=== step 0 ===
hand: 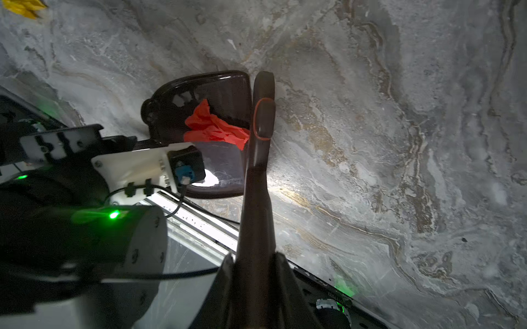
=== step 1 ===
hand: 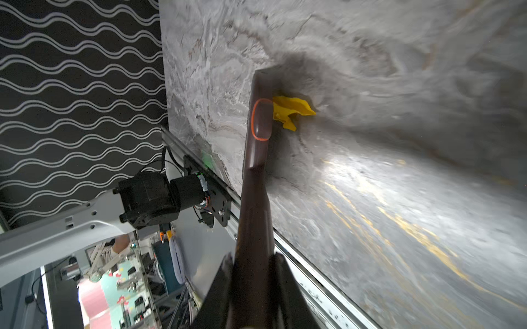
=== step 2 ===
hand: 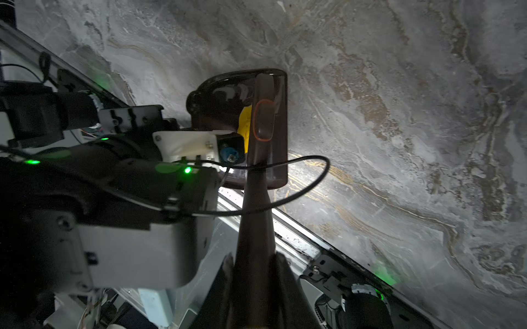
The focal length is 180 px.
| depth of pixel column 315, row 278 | 12 inches |
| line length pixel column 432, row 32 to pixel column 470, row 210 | 8 inches |
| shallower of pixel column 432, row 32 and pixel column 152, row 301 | pixel column 432, row 32 |
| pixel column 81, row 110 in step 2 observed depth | 13 inches |
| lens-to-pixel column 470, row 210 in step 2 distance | 9 inches |
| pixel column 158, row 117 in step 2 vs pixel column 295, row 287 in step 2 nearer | pixel column 295, row 287 in step 2 |
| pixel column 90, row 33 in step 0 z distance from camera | 11 inches |
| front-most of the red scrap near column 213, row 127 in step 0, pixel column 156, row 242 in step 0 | pixel column 156, row 242 in step 0 |
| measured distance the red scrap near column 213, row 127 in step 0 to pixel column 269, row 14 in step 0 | 6 inches |
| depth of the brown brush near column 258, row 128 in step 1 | 6 inches |
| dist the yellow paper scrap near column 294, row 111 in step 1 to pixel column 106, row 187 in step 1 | 24 inches |
